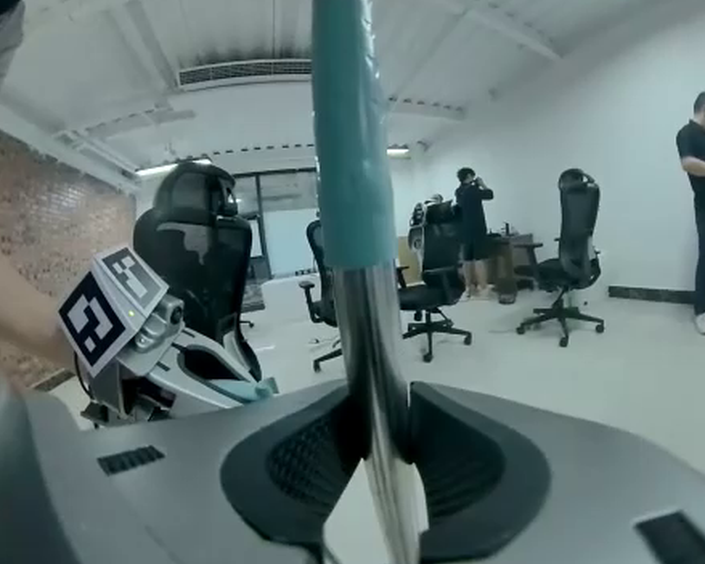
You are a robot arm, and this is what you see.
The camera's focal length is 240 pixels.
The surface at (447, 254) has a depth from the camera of 171.9 centimeters.
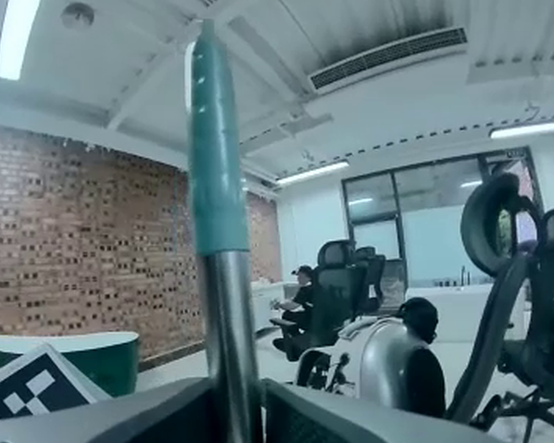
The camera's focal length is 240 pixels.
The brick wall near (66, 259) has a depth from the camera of 154.2 centimeters.
